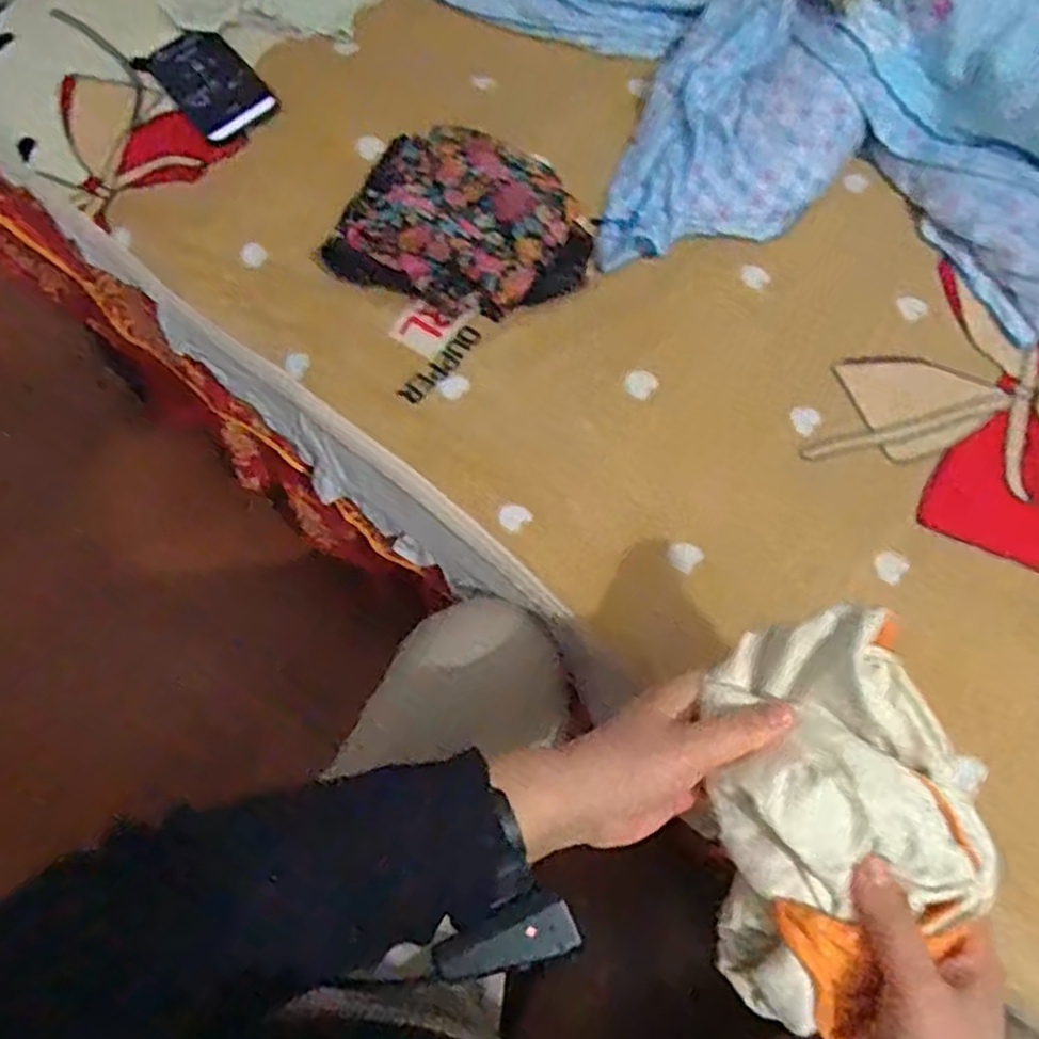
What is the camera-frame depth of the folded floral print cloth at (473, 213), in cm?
64.5
